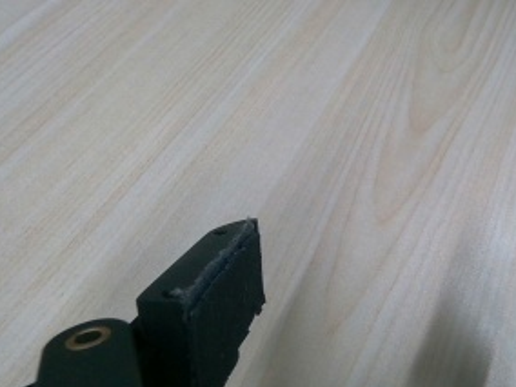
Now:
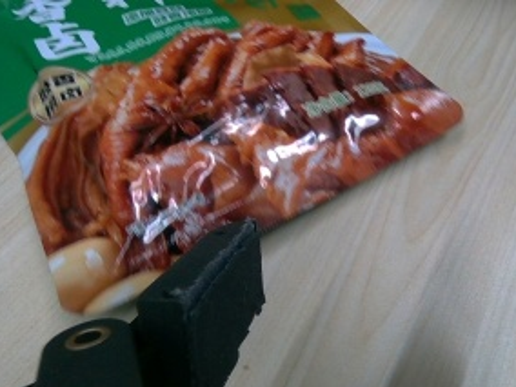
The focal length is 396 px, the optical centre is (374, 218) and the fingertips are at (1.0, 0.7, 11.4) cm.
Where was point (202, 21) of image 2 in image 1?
out of view
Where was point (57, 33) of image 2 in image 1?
out of view
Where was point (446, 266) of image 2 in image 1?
[420, 248]
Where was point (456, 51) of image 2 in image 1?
[433, 12]
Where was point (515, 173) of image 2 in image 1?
[496, 145]
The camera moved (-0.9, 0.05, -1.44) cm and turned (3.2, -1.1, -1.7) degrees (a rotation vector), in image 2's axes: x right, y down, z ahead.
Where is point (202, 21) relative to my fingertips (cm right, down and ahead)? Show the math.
In image 1: out of view, so can't triangulate
Depth ≈ 17.8 cm
Right of the camera = (x − centre x) × depth ÷ focal length = (202 − 374) × 17.8 ÷ 396 = -7.7 cm
Down from the camera = (y − centre y) × depth ÷ focal length = (21 − 218) × 17.8 ÷ 396 = -8.9 cm
Offset = (right, down, depth) − fingertips = (-7.7, -8.9, 17.8) − (1.0, 0.7, 11.4) = (-8.7, -9.6, 6.4) cm
Between the fingers? no
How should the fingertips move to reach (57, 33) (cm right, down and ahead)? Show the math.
In image 1: out of view, so can't triangulate
Depth ≈ 16.5 cm
Right of the camera ≈ -13.4 cm
Down from the camera ≈ -7.8 cm
Offset = (right, down, depth) − fingertips = (-13.4, -7.8, 16.5) − (1.0, 0.7, 11.4) = (-14.4, -8.5, 5.1) cm
Between the fingers? no
